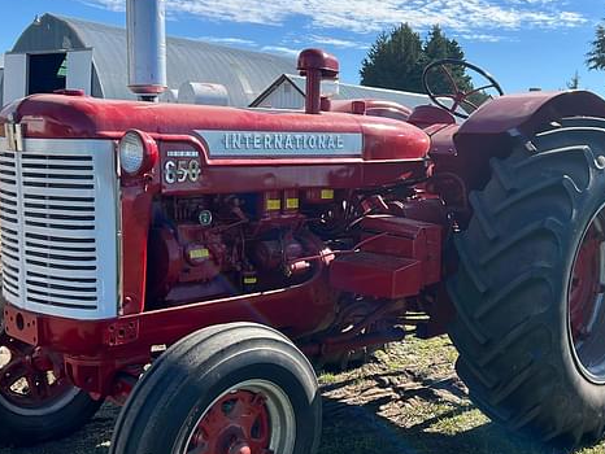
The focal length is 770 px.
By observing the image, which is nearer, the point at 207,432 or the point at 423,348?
the point at 207,432

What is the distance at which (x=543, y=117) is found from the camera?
12.9 feet

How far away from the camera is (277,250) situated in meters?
3.56

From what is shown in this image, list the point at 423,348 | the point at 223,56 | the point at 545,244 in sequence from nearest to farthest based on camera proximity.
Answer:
the point at 545,244 → the point at 423,348 → the point at 223,56

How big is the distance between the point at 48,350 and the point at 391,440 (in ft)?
5.93

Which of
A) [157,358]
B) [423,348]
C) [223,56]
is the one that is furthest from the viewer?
[223,56]

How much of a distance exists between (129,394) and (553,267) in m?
1.90

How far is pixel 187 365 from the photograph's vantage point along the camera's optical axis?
2.67 m

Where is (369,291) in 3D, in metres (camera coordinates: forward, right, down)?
(3.67, 0.32, 0.31)

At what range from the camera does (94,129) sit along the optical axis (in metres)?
2.86

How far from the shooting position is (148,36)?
337 cm

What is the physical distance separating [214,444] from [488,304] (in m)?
1.39

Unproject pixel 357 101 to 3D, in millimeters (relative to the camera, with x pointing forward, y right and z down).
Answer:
(4584, 328, -743)

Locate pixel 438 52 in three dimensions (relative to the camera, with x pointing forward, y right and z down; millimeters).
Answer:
(48167, 8461, -10869)

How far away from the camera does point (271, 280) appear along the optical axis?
364 centimetres

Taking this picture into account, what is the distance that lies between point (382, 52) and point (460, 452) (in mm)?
47615

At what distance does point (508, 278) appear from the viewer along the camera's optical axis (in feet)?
11.3

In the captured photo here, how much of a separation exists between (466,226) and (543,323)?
96cm

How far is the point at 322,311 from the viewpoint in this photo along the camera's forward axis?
380 centimetres

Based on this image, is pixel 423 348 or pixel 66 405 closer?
pixel 66 405

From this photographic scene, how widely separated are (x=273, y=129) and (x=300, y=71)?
54 centimetres

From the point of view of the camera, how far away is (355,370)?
499 centimetres

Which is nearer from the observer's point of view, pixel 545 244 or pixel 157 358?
pixel 157 358
